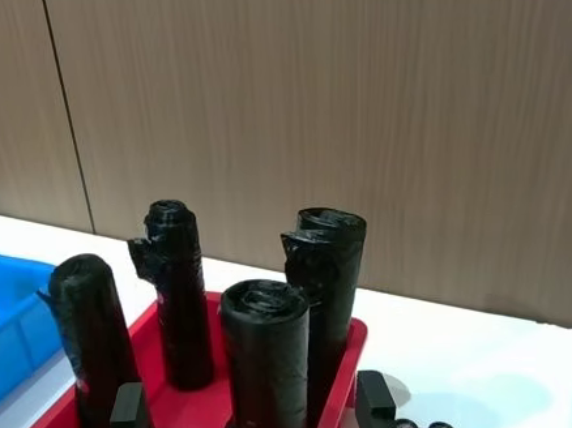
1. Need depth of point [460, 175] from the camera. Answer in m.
0.484 m
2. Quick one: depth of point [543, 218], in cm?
46.9 cm
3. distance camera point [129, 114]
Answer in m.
0.614 m
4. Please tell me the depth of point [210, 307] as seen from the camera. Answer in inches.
17.0 in
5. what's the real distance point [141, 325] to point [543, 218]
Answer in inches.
14.0 in
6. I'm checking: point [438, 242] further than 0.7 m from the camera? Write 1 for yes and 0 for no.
0
